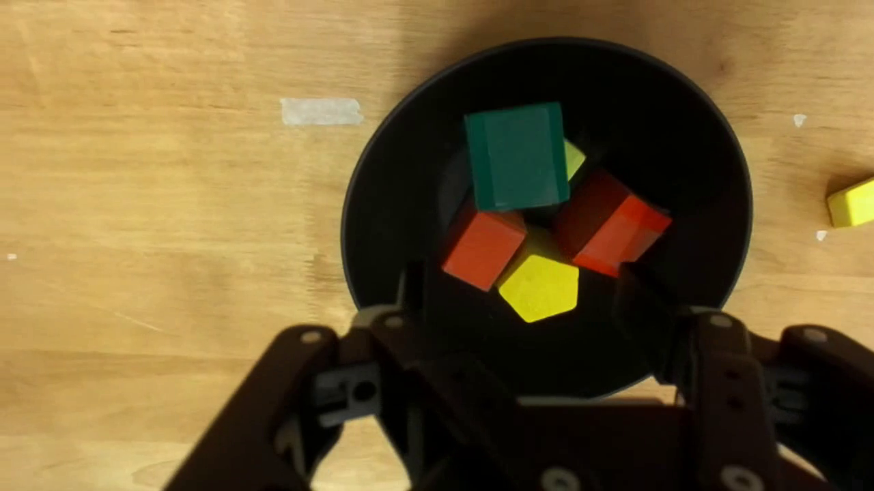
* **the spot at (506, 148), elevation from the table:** 2.1 inches
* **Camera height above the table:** 10.2 inches
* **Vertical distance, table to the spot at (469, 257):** 1.6 inches
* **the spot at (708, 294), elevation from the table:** 2.4 inches
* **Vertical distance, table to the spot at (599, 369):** 2.2 inches
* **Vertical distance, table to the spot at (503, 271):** 1.4 inches
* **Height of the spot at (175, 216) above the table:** 0.0 inches
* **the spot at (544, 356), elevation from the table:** 1.5 inches
